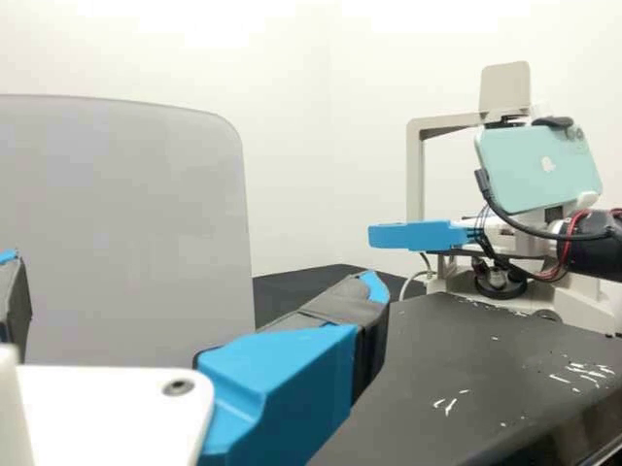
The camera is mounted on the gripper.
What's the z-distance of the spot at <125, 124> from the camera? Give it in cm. roughly 39.8 cm
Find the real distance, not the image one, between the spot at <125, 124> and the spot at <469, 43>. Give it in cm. roughly 92.4 cm
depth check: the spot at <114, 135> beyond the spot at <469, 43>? no
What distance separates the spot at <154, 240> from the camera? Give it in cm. roughly 41.9 cm
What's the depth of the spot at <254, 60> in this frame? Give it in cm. roughly 126.6 cm
